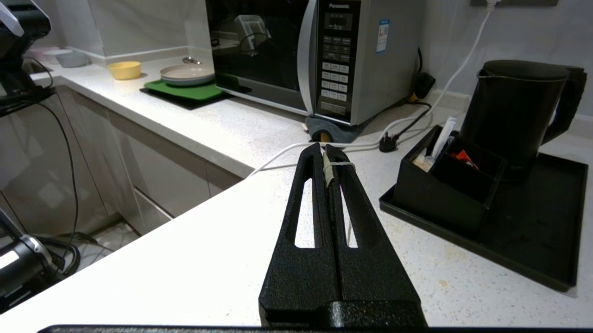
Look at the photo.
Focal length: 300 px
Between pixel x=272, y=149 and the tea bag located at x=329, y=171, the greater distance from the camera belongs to pixel x=272, y=149.
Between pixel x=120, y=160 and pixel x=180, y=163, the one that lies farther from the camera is pixel x=120, y=160.
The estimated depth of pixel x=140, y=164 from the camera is one hundred seven centimetres.
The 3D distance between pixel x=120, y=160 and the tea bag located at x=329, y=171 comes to one hundred thirty-one centimetres.
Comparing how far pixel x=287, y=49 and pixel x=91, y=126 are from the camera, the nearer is pixel x=287, y=49.
